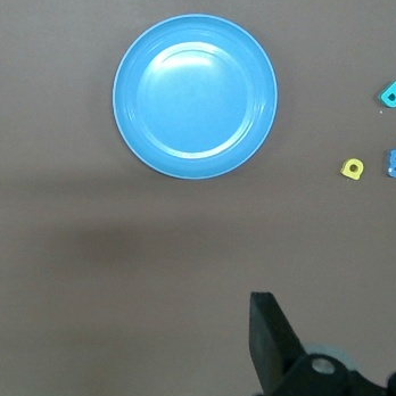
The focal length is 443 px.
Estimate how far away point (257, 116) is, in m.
0.54
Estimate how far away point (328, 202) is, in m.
0.57
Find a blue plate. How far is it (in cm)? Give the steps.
Pixel: (196, 97)
Edge pixels: (112, 96), (278, 96)
Apparent size = 278 - 112 = 166 px
Actual size ≈ 20.0 cm
Distance from the camera = focal length × actual size / apparent size = 443 × 20.0 / 166 = 53.4 cm
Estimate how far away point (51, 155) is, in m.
0.56
